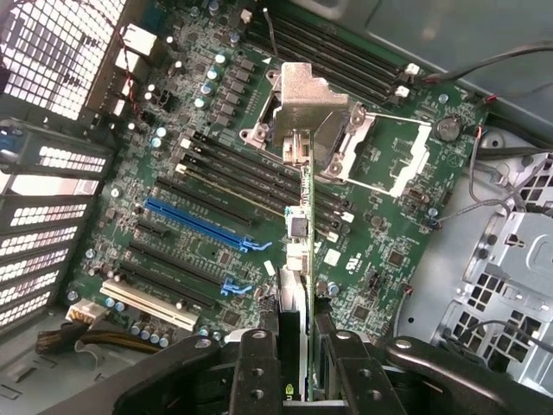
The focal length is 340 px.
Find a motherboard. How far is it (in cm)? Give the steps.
Pixel: (187, 228)
Endpoints: (121, 132), (422, 254)
Apparent span = √((422 - 121)² + (254 - 132)²) = 325 px
Actual span ≈ 28.9 cm
Depth = focal length × actual span / apparent span = 340 × 28.9 / 325 = 30.2 cm
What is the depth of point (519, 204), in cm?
30.2
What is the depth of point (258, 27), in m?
0.290
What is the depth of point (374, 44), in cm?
29.3
